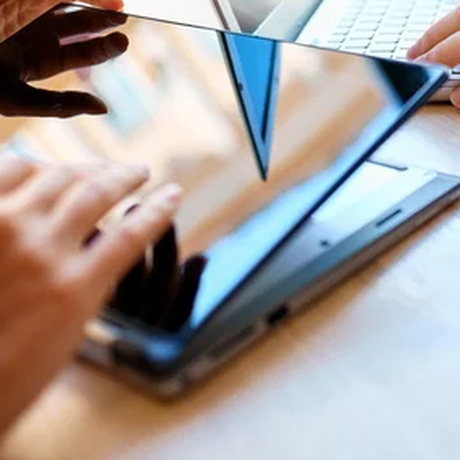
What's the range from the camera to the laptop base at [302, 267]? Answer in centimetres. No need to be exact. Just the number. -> 55
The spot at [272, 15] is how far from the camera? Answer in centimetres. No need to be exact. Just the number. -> 78
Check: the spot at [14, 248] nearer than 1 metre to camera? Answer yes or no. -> yes
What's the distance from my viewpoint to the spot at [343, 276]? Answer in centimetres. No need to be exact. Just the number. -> 56
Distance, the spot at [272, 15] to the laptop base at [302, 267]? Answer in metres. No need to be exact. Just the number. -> 0.26
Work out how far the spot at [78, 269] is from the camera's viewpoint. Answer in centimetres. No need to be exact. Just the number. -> 51
